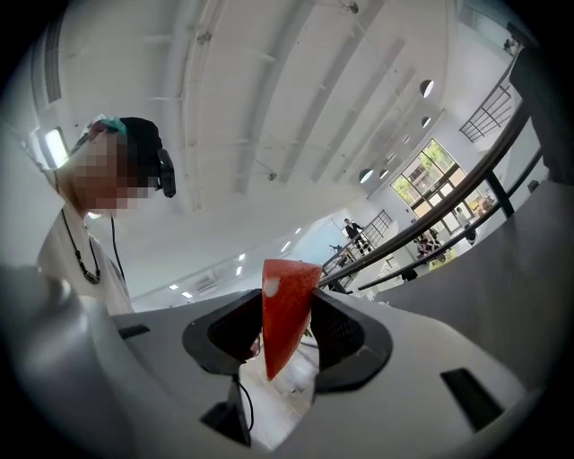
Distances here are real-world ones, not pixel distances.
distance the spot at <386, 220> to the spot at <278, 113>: 624.4 cm
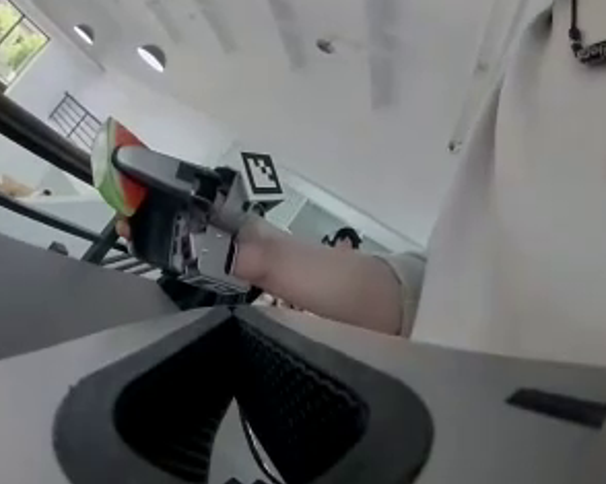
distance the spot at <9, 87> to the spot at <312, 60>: 622.7 cm
